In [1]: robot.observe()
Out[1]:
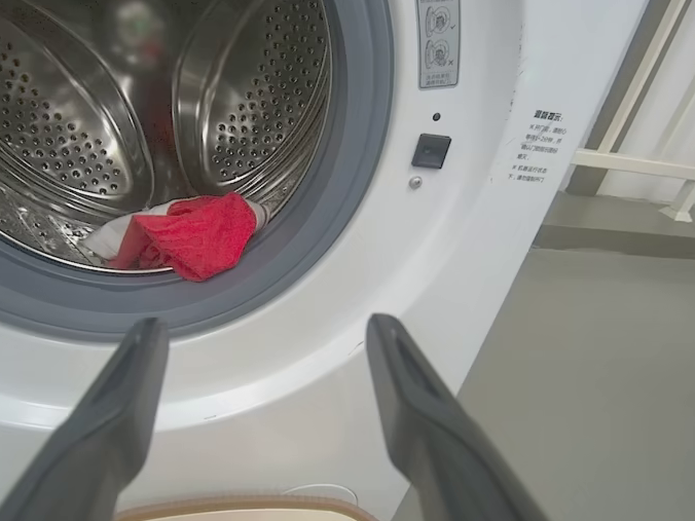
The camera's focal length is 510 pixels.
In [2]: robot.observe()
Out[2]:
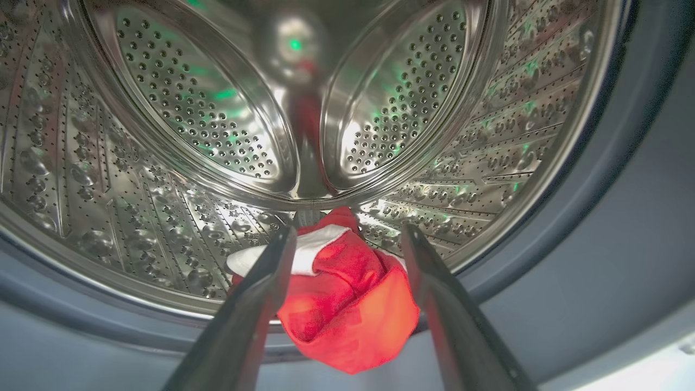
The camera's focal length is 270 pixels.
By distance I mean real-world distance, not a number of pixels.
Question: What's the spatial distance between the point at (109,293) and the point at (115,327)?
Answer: 0.025 meters.

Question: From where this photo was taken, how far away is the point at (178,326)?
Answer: 0.194 meters.

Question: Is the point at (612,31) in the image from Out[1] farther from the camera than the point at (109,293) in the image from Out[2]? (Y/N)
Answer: Y.

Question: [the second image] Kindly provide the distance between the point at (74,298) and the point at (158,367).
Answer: 0.071 meters.

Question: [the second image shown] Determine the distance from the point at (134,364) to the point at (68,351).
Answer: 0.038 meters.

